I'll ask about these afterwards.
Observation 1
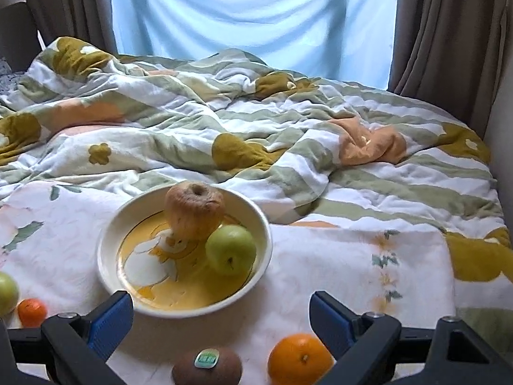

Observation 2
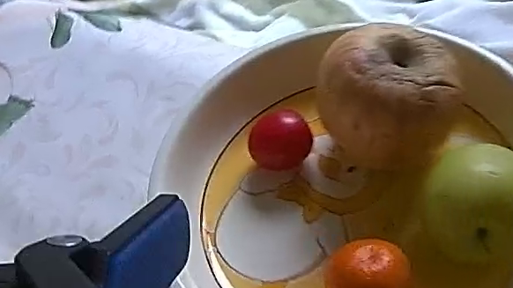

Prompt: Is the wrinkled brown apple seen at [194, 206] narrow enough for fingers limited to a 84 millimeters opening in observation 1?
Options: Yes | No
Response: Yes

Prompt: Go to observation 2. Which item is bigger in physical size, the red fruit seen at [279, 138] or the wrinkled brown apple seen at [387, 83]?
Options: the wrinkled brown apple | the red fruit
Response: the wrinkled brown apple

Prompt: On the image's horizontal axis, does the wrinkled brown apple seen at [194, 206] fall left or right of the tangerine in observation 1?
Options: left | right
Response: left

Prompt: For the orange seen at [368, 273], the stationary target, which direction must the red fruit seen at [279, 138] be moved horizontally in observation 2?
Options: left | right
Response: right

